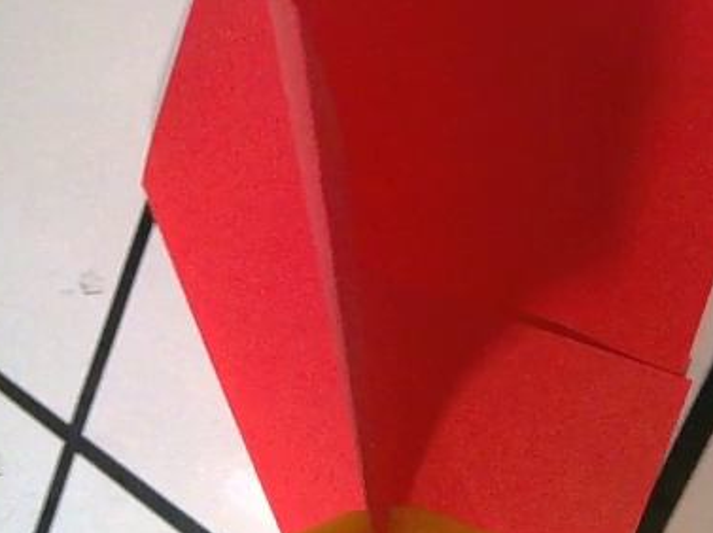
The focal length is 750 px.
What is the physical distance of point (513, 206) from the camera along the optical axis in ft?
0.340

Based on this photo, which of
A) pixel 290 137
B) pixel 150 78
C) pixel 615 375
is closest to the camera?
pixel 615 375

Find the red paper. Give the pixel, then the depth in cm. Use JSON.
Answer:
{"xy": [519, 99], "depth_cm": 10.3}

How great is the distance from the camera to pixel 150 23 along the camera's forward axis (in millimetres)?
143

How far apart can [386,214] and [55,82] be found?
0.085 metres

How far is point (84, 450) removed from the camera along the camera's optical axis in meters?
0.148

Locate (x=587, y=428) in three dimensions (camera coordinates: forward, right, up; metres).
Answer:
(0.100, 0.031, -0.022)

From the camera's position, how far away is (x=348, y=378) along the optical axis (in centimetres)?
11.4

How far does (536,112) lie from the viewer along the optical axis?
0.335 feet

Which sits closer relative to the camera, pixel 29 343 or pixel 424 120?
pixel 424 120

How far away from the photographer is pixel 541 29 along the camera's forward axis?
10.2 cm

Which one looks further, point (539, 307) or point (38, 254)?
point (38, 254)

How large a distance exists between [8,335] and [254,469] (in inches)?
2.65

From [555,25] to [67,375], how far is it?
0.113 m

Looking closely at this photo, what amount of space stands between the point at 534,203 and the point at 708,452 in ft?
0.130

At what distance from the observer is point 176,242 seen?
138mm

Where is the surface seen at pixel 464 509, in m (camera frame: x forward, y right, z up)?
(0.105, 0.015, -0.035)

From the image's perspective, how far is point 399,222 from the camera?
0.111 meters
